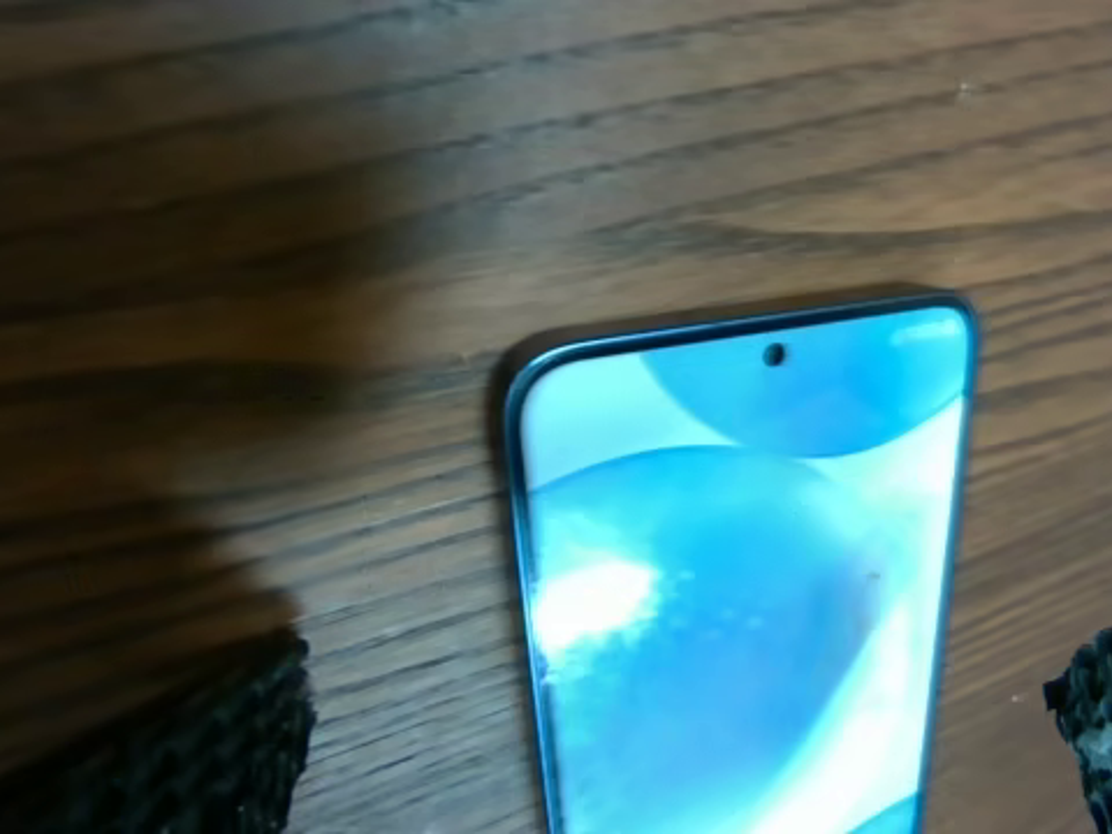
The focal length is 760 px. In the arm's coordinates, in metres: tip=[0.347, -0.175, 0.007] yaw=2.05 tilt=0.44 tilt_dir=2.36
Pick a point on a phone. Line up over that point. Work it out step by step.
Phone: pixel (737, 448)
Where the gripper would land: (600, 608)
Offset right in the image ≈ 0.022 m
Offset up in the image ≈ 0.022 m
Image right, in the arm's axes = (cos(yaw), sin(yaw)) = (cos(2.05), sin(2.05)) = (-0.461, 0.887)
Image up, in the arm's axes = (-sin(yaw), cos(yaw)) = (-0.887, -0.461)
Move = offset right × image right + offset up × image up = 0.022 × (-0.461, 0.887) + 0.022 × (-0.887, -0.461) = (-0.030, 0.009) m
Goal = tip + move = (0.347, -0.175) + (-0.030, 0.009) = (0.317, -0.166) m
Distance to move = √((-0.030)² + 0.009²) = 0.031 m
Lined up already (within 0.02 m)? 0.031 ≥ 0.02, so no
